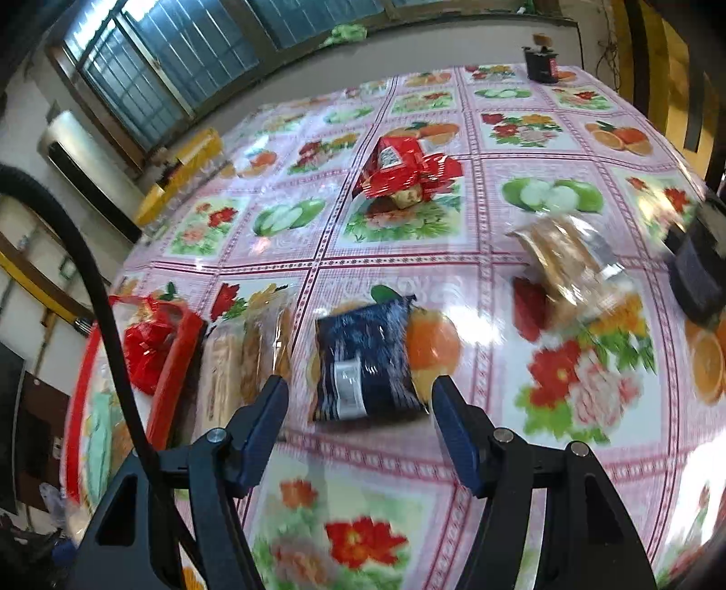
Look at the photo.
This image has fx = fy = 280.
Prompt: Camera distance of pixel (244, 505)? Answer in inches. Round it.
Response: It's about 5 inches away.

Prompt: Where along the depth axis is pixel (311, 409), counting from the camera? Answer in inches. Round it.
Response: I'd say 6 inches.

Prompt: Let me know the depth of pixel (361, 218). Answer in inches. Round it.
Response: 8 inches.

Prompt: Is it more than 6.5 inches from the camera to pixel (461, 494)? Return a boolean.
Response: false

Prompt: closer one? pixel (502, 241) / pixel (152, 243)
Response: Going with pixel (502, 241).

Prompt: Estimate depth: pixel (348, 268). Answer in inches. Round it.
Response: The camera is 8 inches from pixel (348, 268).

